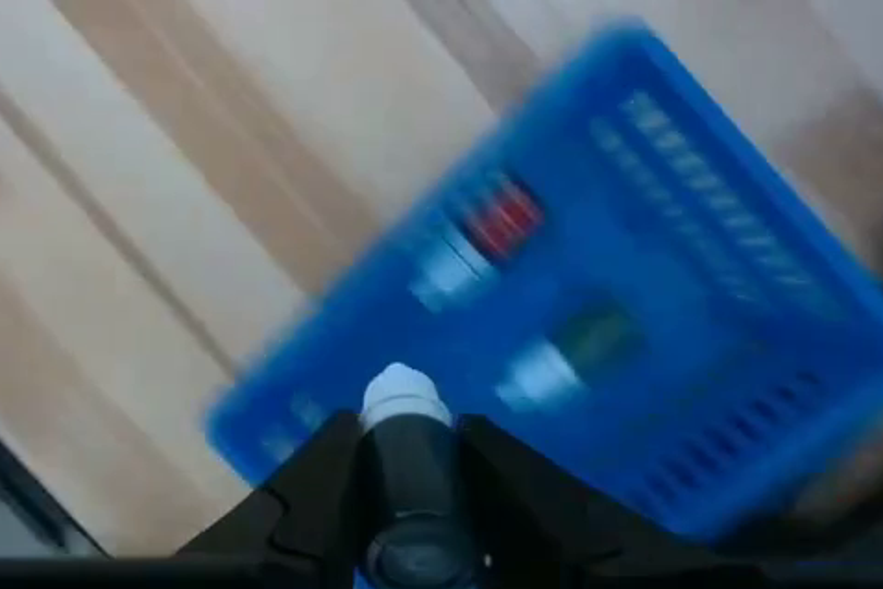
**Question:** So that the arms' paths don't cross, which object should the left-hand arm in the image handle, the small bottle located at x=593, y=342 or the white cap located at x=399, y=394?
A) the white cap
B) the small bottle
**Answer:** A)

**Question:** To help a person at the camera spot the small bottle located at x=593, y=342, should I tell them it's left or right of the white cap located at x=399, y=394?
A) right
B) left
**Answer:** A)

**Question:** Moving the blue basket located at x=675, y=231 which way, left or right, would make it less off-centre in the picture?
A) left
B) right
**Answer:** A)

